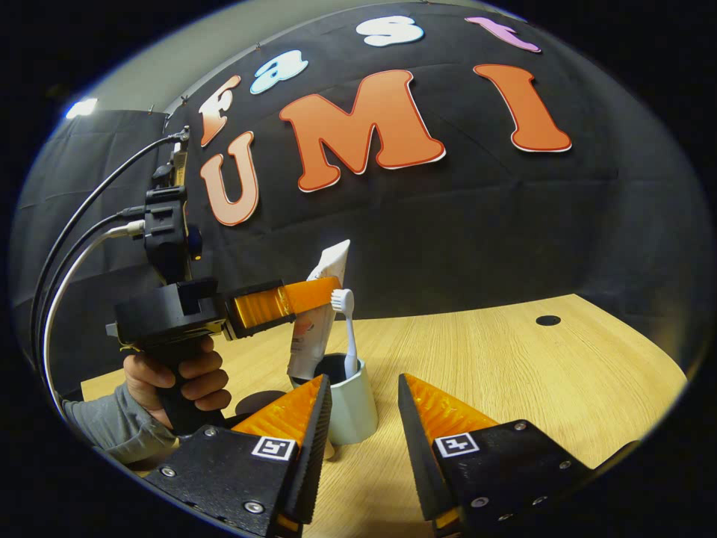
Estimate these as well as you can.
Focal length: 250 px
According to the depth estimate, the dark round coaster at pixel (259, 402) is 27.1 centimetres from the camera.
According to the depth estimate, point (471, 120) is 36.8 centimetres from the camera.
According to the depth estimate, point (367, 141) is 46.2 centimetres from the camera.
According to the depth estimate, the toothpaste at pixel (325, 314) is 19.2 centimetres from the camera.
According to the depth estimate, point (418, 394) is 10.9 centimetres from the camera.
